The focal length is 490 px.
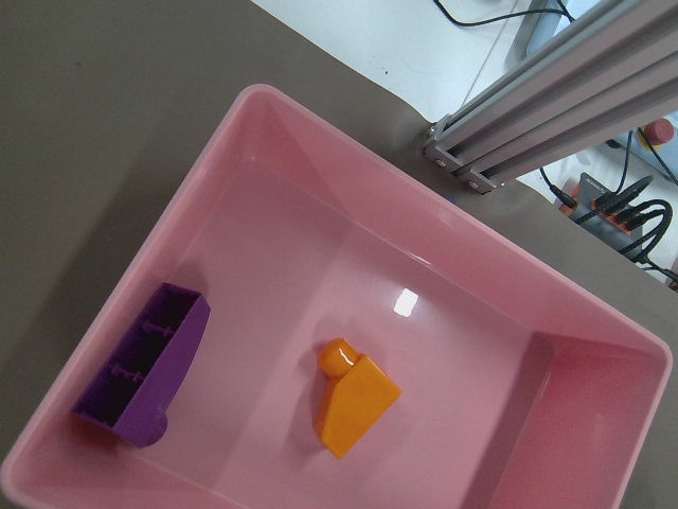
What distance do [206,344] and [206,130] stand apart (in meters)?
0.154

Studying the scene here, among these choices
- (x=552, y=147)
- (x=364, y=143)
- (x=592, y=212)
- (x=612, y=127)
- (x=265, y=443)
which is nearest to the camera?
(x=612, y=127)

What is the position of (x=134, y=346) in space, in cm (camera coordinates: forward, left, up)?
(30.3, 12.6, -5.5)

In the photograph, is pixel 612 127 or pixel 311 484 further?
pixel 311 484

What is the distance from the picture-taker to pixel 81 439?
29.9 centimetres

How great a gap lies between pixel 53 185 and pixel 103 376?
137 millimetres

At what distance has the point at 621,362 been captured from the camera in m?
0.356

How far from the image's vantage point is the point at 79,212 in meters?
0.334

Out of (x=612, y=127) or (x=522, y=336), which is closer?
(x=612, y=127)

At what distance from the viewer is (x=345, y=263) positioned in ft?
1.239

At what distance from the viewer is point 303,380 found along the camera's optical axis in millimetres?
360

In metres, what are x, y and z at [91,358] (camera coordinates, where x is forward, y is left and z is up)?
(0.257, 0.129, -0.053)

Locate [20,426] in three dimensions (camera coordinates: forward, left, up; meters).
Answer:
(0.313, 0.203, -0.108)

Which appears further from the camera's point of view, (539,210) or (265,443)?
(539,210)

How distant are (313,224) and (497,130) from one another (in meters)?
0.146

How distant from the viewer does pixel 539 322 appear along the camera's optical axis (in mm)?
391

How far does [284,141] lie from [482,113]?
0.427 feet

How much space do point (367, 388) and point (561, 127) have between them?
0.207 m

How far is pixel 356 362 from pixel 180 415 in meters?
0.125

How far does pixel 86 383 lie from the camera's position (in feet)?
0.900

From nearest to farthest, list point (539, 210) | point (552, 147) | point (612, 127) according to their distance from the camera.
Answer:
1. point (612, 127)
2. point (552, 147)
3. point (539, 210)

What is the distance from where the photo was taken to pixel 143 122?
35.1cm

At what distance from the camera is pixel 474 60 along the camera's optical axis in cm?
55.4
